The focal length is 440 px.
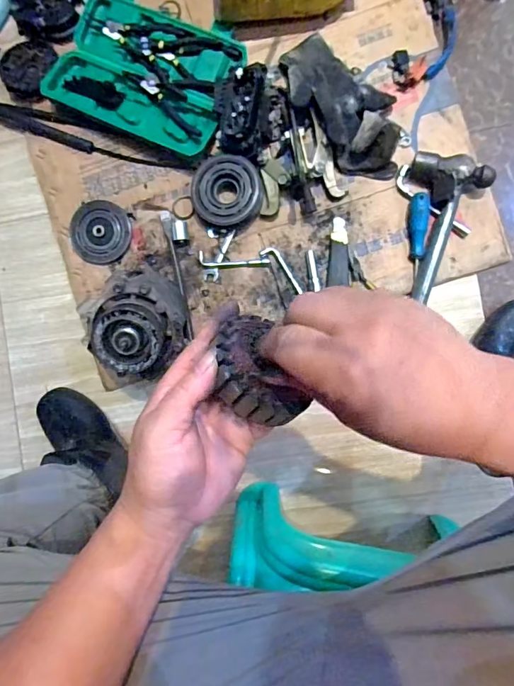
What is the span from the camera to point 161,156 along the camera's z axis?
73.2 centimetres

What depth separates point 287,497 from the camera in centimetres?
72.1

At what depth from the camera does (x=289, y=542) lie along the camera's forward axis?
1.800 feet

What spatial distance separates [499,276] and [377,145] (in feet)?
0.925

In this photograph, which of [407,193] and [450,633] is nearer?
[450,633]

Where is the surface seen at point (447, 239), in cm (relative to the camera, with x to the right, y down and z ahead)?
(29.5, -16.1, 67.8)

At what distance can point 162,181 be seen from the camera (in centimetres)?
74.7

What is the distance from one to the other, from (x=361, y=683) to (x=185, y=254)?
60.8 cm

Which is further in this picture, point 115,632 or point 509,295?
point 509,295

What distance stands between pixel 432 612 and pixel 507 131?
705 millimetres

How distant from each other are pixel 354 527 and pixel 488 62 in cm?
77.5

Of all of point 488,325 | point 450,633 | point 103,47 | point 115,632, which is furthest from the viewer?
point 103,47

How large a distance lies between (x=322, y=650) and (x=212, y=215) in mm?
583

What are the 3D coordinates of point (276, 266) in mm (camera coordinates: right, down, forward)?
(32, -124, 715)

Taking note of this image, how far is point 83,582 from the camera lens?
25.9 centimetres

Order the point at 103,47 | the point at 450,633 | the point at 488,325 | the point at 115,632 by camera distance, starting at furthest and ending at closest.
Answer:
the point at 103,47, the point at 488,325, the point at 450,633, the point at 115,632

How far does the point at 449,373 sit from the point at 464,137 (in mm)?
634

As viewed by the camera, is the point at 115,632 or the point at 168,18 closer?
the point at 115,632

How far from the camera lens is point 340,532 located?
701 mm

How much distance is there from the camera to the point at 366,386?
0.199 metres

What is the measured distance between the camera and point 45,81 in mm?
734

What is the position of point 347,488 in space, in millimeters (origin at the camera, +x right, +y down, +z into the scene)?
(148, 236, 712)

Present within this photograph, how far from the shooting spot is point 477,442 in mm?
215
